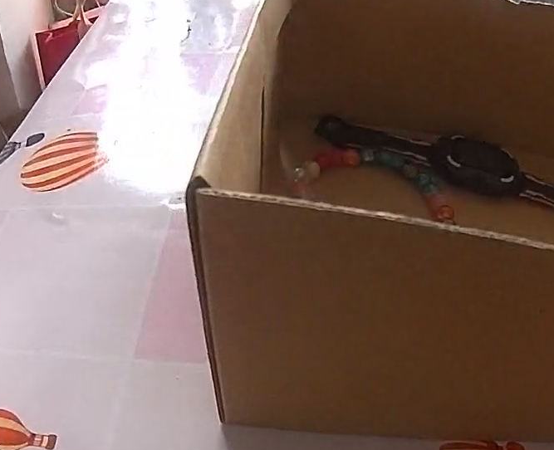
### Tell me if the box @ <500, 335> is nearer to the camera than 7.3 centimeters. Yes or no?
no

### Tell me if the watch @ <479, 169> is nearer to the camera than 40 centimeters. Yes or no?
yes

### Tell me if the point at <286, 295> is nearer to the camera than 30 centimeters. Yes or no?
yes

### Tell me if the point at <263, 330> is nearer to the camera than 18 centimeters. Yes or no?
yes

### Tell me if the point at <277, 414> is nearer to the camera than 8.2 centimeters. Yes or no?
no

